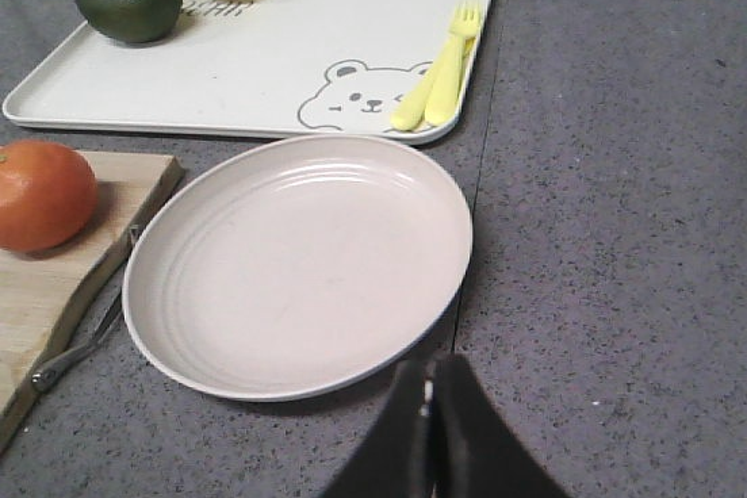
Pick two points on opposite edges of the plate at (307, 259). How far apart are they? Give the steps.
True size ~ 19.0 cm
Opposite edges: (133, 336), (463, 199)
Size in pixels = sqrt((463 - 133)**2 + (336 - 199)**2) = 357 px
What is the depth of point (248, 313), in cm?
37.4
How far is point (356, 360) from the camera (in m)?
0.339
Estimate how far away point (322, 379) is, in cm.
32.9
